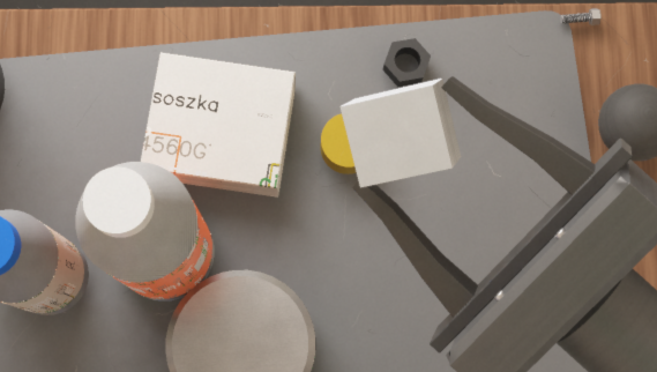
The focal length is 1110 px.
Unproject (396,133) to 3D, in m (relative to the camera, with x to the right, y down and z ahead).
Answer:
(0.027, -0.021, 0.436)

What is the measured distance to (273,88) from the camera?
0.661 metres

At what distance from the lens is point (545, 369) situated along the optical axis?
663 mm

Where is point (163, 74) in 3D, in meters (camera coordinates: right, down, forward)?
(-0.098, -0.066, 0.661)

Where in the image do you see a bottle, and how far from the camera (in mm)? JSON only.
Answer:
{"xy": [20, 261], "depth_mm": 546}

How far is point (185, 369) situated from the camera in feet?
2.047

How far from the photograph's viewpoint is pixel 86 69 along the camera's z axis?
69.1 cm

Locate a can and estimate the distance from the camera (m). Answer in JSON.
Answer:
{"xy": [240, 346], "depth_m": 0.627}

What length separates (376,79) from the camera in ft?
2.279

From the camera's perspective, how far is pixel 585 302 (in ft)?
1.361

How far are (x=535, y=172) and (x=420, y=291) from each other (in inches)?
4.05

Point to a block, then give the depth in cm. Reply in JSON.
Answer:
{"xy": [401, 133], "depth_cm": 43.6}

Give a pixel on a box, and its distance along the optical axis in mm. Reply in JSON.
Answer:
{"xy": [219, 124], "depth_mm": 656}

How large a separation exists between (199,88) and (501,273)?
0.280 m

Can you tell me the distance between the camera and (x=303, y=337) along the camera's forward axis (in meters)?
0.629

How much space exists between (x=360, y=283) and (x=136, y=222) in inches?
8.30

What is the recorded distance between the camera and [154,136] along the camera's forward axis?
0.654 m
